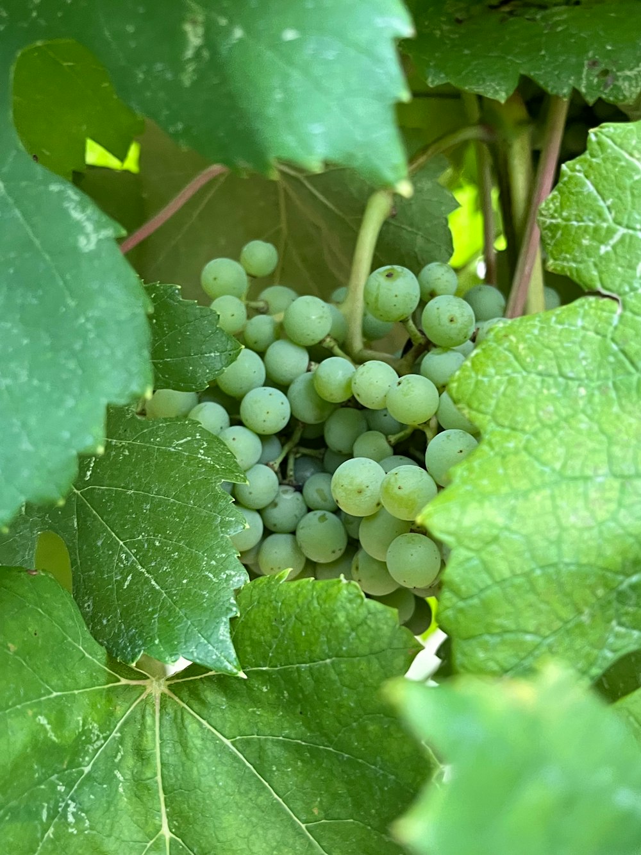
How much jaw opening does the unripe green grape @ column 391, row 293 require? Report lengths in centimeters.
Answer: about 1.4 centimetres
width of the bunch of grapes @ column 341, row 421? Report lengths in centimeters.
Answer: about 8.9 centimetres
Okay, the green grape @ column 447, row 453 versus the vine stem @ column 532, row 230: which one's closer to the camera?
Answer: the green grape
